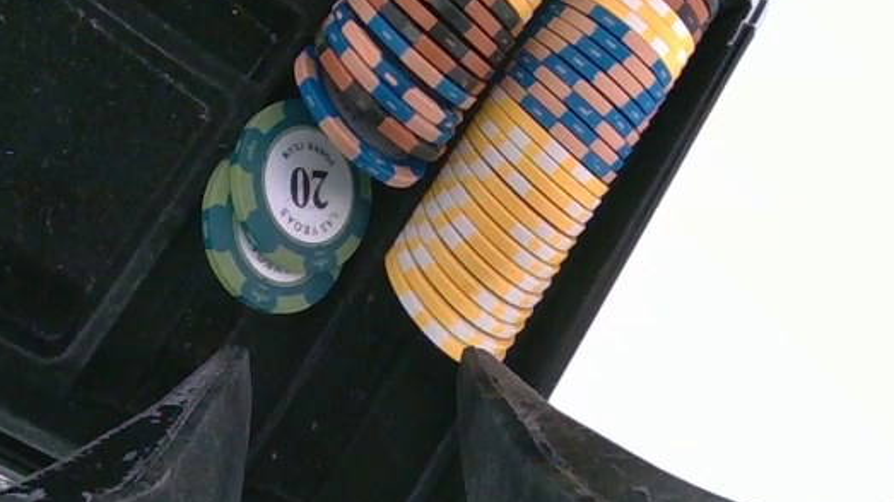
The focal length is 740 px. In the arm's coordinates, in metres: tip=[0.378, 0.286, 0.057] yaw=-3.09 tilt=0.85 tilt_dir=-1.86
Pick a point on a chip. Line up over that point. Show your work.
Chip: pixel (272, 289)
Where the gripper would land: (314, 338)
Gap right in the picture ≈ -0.011 m
Gap up in the picture ≈ 0.013 m
Picture right, in the arm's axes = (cos(yaw), sin(yaw)) = (cos(-3.09), sin(-3.09)) = (-0.999, -0.052)
Picture up, in the arm's axes = (-sin(yaw), cos(yaw)) = (0.052, -0.999)
Move = gap right * picture right + gap up * picture up = -0.011 * (-0.999, -0.052) + 0.013 * (0.052, -0.999) = (0.012, -0.012) m
New position = tip + move = (0.378, 0.286) + (0.012, -0.012) = (0.390, 0.274) m
Length of the move = sqrt(0.012^2 + (-0.012)^2) = 0.017 m
Lined up to begin with (within 0.02 m)? 0.017 < 0.02, so yes
